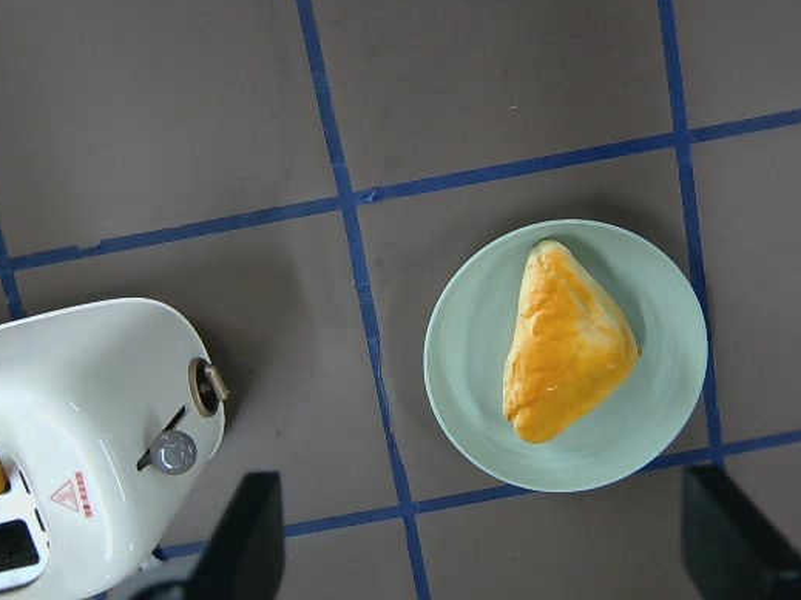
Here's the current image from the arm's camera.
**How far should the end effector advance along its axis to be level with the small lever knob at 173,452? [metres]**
Measured along the approach axis, the fingertips are short of the small lever knob at 173,452 by 0.212 m.

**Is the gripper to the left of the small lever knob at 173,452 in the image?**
No.

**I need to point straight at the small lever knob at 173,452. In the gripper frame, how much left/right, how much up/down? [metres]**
The alignment correction needed for the small lever knob at 173,452 in the end effector's frame is 0.146 m to the left and 0.085 m down.

